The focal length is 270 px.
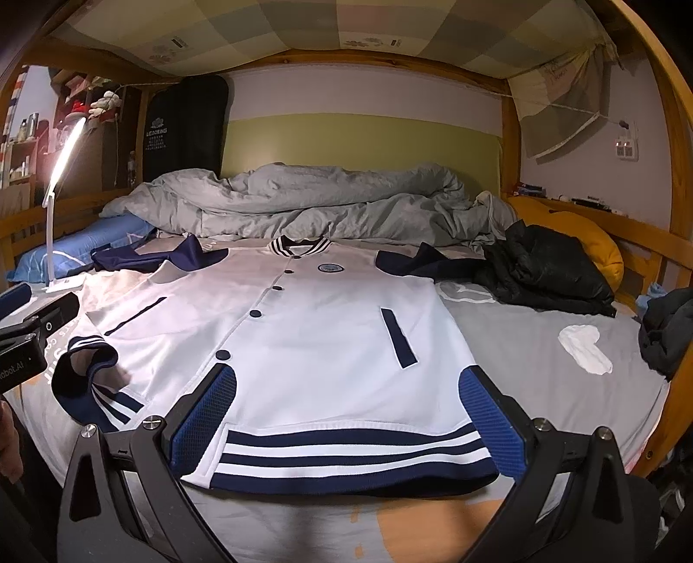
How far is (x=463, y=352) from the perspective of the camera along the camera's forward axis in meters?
0.285

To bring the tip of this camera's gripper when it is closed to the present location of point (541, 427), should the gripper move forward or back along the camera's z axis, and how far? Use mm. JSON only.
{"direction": "back", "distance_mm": 71}

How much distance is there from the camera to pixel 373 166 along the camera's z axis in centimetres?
116.8

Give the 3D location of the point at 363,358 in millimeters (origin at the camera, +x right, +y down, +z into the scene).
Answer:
(20, 76, 291)

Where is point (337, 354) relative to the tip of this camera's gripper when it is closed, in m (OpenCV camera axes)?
(-0.010, 0.037, 0.167)

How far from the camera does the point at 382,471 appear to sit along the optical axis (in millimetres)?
144

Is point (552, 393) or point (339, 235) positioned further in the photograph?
point (339, 235)

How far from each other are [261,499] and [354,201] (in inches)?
34.88

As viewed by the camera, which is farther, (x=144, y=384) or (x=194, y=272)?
(x=194, y=272)

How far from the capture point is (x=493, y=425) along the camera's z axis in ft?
0.242

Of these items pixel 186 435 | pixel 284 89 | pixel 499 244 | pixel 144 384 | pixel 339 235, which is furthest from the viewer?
pixel 284 89

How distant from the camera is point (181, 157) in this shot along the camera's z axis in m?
1.048

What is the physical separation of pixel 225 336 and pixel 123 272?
1.562 feet

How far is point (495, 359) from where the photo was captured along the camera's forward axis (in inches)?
11.22

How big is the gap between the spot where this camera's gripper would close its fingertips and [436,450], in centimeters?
10.6

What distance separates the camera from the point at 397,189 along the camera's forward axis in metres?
0.929

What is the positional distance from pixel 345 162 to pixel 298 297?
37.07 inches

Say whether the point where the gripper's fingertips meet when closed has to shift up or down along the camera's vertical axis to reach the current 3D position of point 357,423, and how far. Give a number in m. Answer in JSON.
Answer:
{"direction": "down", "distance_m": 0.067}

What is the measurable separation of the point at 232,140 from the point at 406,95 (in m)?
0.893

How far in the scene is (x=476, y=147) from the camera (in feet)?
3.684

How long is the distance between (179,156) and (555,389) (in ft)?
5.179

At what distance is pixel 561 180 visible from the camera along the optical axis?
31.52 inches

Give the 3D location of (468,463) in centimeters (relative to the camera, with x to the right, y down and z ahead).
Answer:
(8.7, 12.2, 14.3)

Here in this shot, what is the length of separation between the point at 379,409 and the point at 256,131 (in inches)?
52.39

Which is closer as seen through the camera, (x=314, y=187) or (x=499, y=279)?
(x=499, y=279)

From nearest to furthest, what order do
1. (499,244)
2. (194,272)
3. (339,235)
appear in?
(499,244) < (194,272) < (339,235)

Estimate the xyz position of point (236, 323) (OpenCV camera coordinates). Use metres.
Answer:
(-0.151, 0.047, 0.347)
